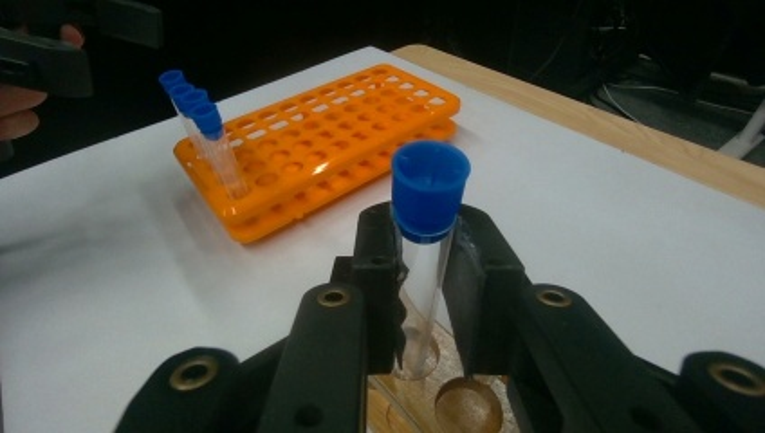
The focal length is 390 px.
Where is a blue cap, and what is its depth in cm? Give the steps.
Pixel: (432, 165)
Opposite edges: (431, 141), (431, 242)
Size in pixels = 242 − 141 = 101 px
Actual size ≈ 1.9 cm
Depth = focal length × actual size ÷ size in pixels = 390 × 1.9 ÷ 101 = 7.3 cm
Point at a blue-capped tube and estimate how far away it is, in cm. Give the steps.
Pixel: (213, 139)
Opposite edges: (200, 103), (237, 198)
Size in pixels = √((237 − 200)² + (198 − 103)²) = 102 px
Actual size ≈ 7.1 cm
Depth = focal length × actual size ÷ size in pixels = 390 × 7.1 ÷ 102 = 27.1 cm
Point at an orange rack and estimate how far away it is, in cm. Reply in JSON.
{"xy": [314, 145], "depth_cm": 33.0}
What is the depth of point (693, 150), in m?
0.403
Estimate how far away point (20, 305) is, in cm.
28.7
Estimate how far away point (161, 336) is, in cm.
26.0
